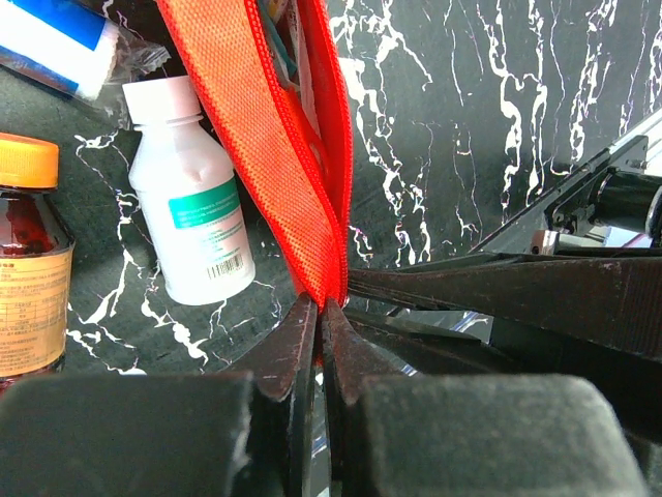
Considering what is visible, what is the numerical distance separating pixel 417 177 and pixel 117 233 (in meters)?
0.20

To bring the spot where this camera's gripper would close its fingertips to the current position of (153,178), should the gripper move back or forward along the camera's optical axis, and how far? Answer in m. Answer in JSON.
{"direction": "forward", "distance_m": 0.019}

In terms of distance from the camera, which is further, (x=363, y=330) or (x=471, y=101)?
(x=471, y=101)

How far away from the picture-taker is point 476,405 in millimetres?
32

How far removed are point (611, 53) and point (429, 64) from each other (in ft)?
0.84

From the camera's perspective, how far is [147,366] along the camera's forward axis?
231 millimetres

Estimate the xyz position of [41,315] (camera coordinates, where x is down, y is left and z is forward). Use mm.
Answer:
(25, 110, 156)

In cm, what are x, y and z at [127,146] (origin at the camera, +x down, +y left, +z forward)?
(-5.0, 9.3, 19.1)

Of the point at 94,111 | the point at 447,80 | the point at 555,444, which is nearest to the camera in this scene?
the point at 555,444

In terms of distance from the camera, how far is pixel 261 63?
0.11m

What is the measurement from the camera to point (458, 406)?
3.2cm

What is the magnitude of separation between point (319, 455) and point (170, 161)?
275mm

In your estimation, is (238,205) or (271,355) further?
(238,205)

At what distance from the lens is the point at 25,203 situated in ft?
0.49

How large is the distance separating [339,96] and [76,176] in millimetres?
130

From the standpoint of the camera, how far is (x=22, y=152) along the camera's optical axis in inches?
5.63

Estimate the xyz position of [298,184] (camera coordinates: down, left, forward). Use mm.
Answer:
(-20, 7, 120)

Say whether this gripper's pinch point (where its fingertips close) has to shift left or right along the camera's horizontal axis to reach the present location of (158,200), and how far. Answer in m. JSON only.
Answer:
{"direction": "left", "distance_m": 0.068}

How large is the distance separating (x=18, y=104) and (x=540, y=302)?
0.21 m

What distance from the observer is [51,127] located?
0.17 m

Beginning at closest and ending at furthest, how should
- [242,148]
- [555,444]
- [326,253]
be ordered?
[555,444]
[242,148]
[326,253]

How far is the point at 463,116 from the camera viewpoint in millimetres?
310

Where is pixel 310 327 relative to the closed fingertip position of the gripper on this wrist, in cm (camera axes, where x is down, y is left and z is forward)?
(0.2, 0.2, -4.0)

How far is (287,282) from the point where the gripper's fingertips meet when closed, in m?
0.12

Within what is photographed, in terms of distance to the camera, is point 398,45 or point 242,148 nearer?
point 242,148

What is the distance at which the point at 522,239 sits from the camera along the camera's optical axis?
16.36 inches
